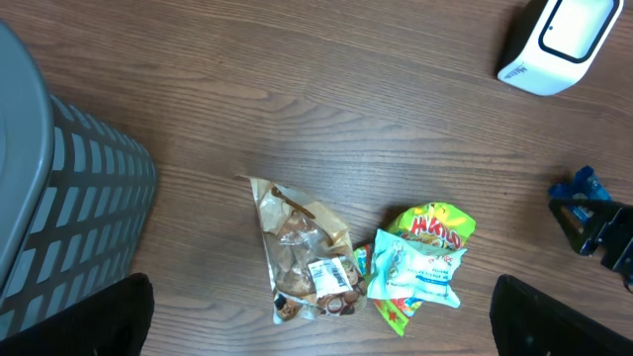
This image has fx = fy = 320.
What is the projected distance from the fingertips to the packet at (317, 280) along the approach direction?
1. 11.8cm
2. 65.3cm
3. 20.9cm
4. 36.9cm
3
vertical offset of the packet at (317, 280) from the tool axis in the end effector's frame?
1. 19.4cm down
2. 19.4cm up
1
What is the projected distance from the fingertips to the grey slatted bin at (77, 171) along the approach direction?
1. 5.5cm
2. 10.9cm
2
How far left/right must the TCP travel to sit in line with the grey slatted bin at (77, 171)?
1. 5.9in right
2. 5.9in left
2
